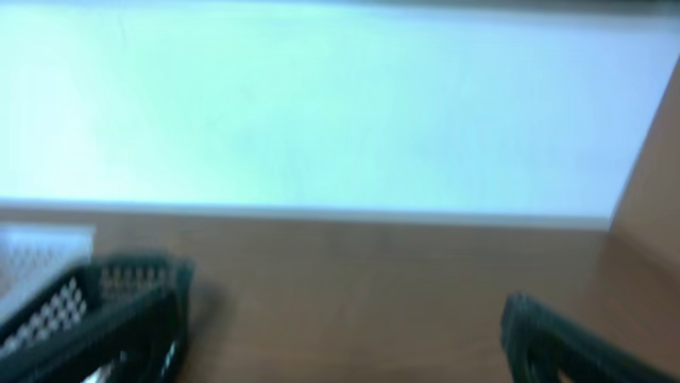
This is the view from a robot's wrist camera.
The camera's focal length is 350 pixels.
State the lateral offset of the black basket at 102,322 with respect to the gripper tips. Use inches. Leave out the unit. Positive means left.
2.0

